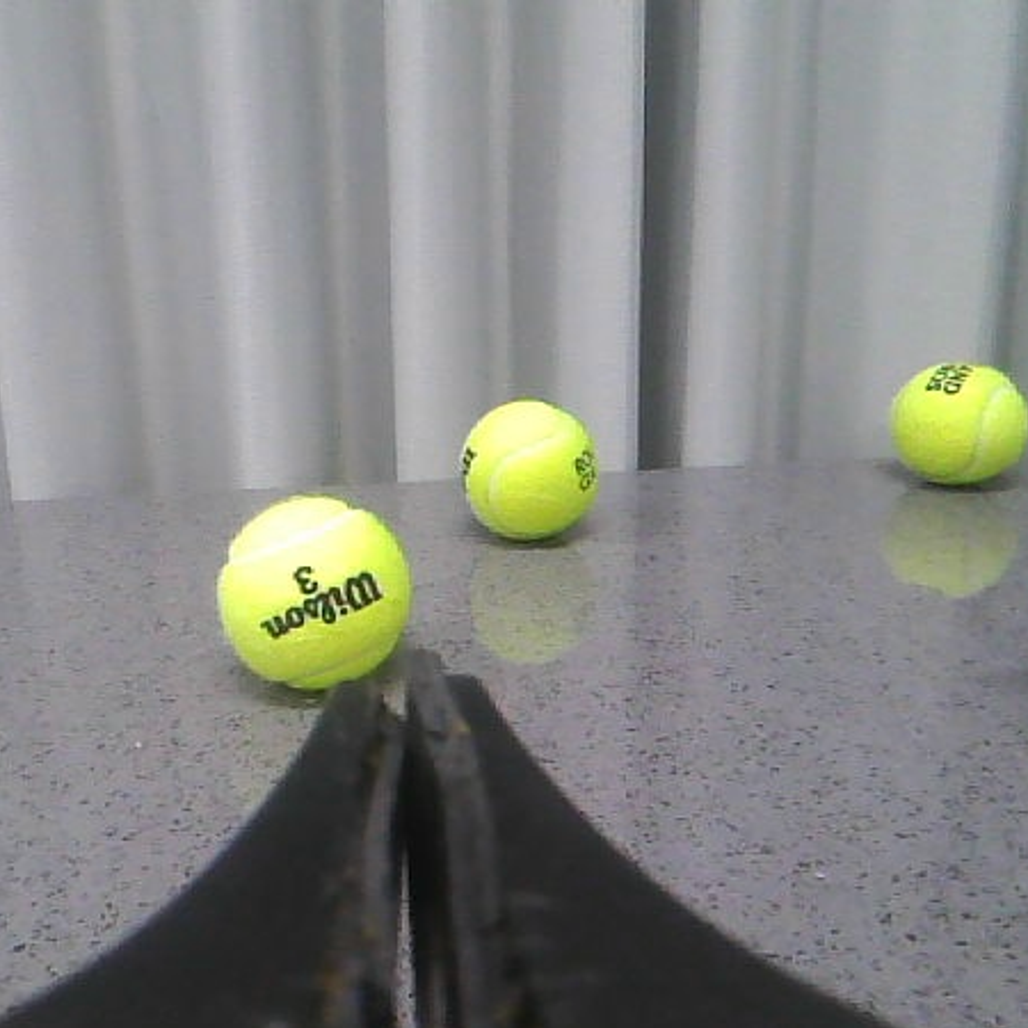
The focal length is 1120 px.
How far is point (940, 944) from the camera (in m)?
0.259
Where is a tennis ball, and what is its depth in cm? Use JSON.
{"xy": [314, 592], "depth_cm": 37.2}
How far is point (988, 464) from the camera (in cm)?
59.7
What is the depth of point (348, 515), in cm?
39.7
